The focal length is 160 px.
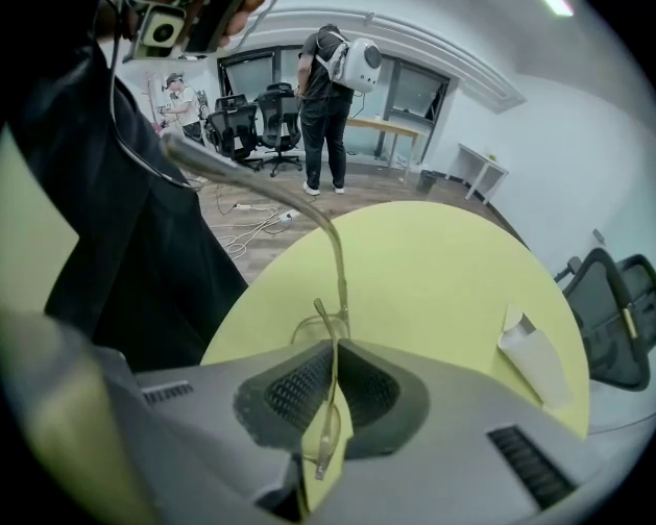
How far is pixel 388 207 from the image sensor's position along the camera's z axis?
0.27 meters

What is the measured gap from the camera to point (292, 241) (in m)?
1.19

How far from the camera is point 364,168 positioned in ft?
7.04

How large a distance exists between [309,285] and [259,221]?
134.9cm

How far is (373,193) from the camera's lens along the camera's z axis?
1.71 metres

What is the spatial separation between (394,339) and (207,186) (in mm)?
2622

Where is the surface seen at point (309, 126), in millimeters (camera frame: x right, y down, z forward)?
(-172, -1179, 1104)

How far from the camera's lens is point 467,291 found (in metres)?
0.17

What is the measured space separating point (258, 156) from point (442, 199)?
109.82 inches

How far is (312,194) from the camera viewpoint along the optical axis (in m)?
1.58

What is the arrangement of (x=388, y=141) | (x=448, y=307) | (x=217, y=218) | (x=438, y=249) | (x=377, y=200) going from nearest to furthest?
(x=448, y=307) → (x=438, y=249) → (x=217, y=218) → (x=377, y=200) → (x=388, y=141)

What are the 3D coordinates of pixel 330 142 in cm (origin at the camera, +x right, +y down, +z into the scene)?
(1.2, -116.9, 130.1)

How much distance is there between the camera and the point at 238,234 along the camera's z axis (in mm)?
1212

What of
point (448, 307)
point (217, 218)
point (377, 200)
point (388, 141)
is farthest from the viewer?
point (388, 141)

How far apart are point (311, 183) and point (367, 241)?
1530 mm

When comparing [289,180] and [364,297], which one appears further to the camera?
[289,180]

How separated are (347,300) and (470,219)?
362 millimetres

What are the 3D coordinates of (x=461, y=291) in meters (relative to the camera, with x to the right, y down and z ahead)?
(0.180, 0.039, 0.171)

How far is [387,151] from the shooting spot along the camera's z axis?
2.27m

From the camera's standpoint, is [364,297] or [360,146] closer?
[364,297]

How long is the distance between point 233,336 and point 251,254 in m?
1.08

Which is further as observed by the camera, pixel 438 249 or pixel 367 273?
pixel 438 249

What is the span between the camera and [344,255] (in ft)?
0.65
